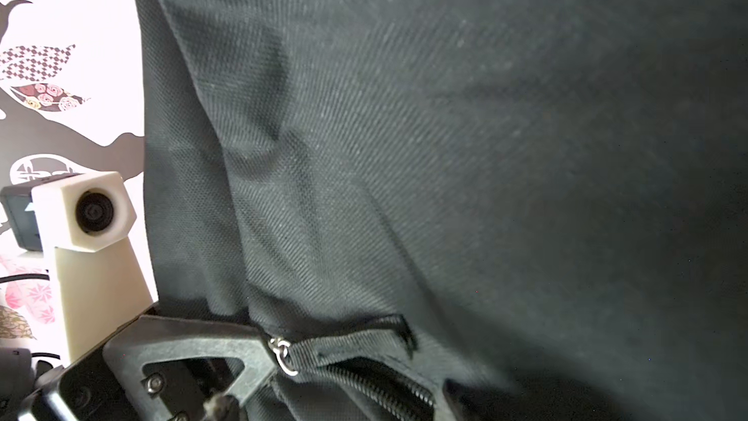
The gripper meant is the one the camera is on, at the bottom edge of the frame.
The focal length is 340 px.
By how much should the gripper move forward to bring its tips level with the silver zipper slider? In inches, please. Tell me briefly. Still 1.3 inches.
For the silver zipper slider, what's the left/right correction for the gripper? In inches, please. Tell me briefly. Approximately 1.1 inches left.
